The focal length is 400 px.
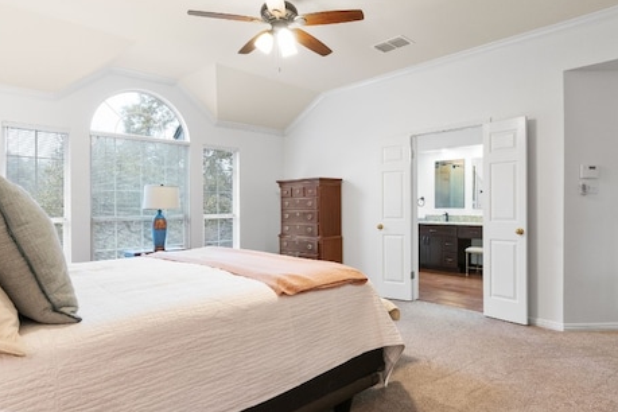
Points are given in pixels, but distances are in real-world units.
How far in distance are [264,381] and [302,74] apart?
403 centimetres

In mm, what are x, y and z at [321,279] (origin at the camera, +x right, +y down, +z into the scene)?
(70, 378, 2048)

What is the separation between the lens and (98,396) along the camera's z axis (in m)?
1.30

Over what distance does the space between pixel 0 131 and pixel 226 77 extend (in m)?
2.30

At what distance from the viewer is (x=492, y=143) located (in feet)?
12.8

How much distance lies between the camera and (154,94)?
16.6 feet

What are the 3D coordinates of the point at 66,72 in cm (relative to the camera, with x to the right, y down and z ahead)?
(-241, -135, 419)

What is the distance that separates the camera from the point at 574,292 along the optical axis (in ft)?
11.3

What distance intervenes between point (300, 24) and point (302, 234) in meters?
3.16

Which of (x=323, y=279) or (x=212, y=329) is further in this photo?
(x=323, y=279)

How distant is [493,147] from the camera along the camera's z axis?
390cm

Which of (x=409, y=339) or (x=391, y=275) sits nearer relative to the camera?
(x=409, y=339)

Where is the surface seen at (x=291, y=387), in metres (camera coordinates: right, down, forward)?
(-0.07, 0.82, 1.81)

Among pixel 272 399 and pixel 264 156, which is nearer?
pixel 272 399

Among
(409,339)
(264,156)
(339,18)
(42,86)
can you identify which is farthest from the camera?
(264,156)

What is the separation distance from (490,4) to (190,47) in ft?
9.50

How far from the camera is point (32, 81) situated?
419 cm

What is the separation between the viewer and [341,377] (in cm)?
206

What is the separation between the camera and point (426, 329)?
357 cm

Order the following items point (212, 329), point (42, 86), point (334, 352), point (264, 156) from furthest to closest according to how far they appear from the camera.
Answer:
point (264, 156) > point (42, 86) > point (334, 352) > point (212, 329)

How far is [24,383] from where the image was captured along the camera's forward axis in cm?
117

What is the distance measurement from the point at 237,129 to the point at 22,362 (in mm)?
4897

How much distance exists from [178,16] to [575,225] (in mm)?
4014
